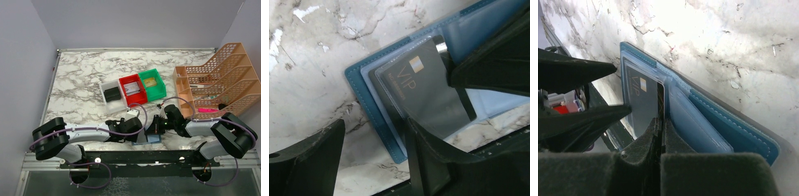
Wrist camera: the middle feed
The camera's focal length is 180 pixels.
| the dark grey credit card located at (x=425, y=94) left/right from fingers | 4.2 cm to the right |
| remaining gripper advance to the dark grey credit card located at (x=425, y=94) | 1.5 cm |
